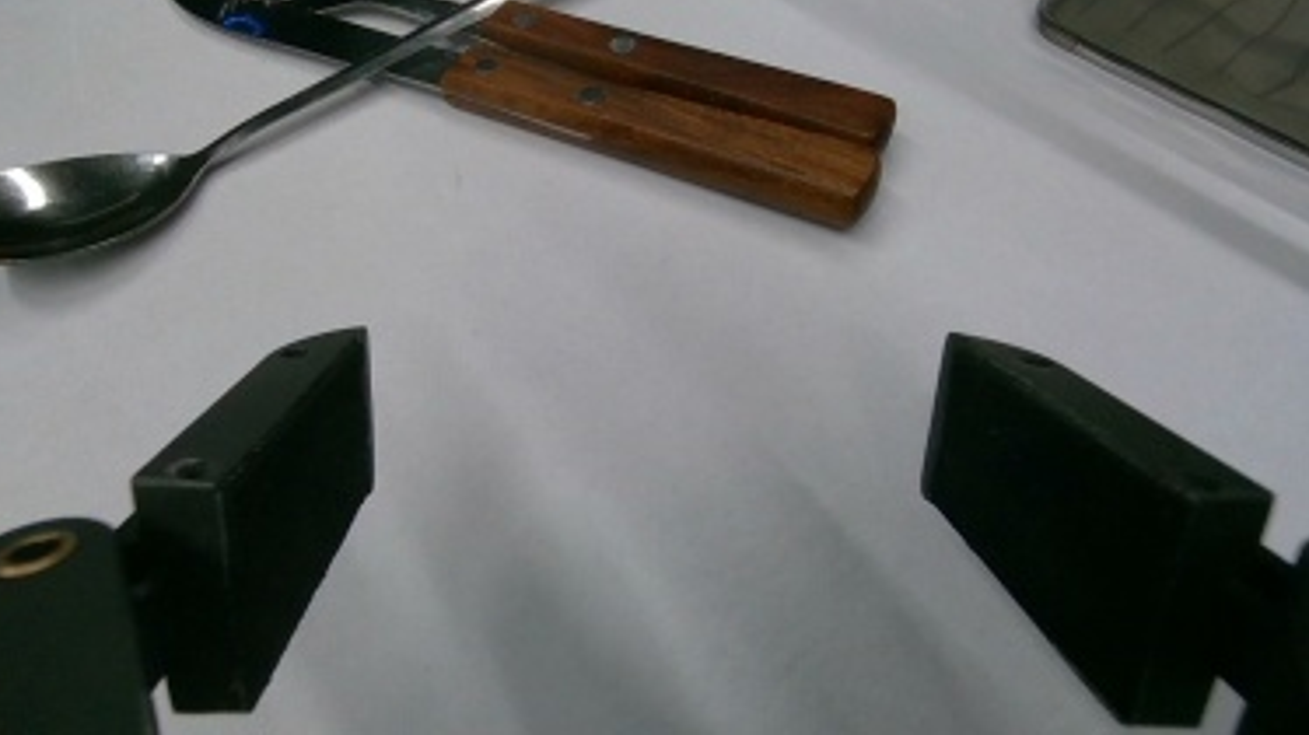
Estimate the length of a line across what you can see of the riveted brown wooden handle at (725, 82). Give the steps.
Real size ≈ 9.5 cm
Opposite edges: (487, 21), (890, 125)
Apparent size = √((890 - 487)² + (125 - 21)²) = 416 px
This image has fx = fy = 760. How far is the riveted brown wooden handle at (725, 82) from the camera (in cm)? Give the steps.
Distance from the camera = focal length · real size / apparent size = 760 · 9.5 / 416 = 17.4 cm
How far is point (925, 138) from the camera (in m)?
0.160
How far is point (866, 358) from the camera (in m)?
0.131
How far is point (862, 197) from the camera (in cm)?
14.3
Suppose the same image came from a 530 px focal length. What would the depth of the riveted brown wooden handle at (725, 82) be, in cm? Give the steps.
Distance from the camera = focal length · real size / apparent size = 530 · 9.5 / 416 = 12.1 cm
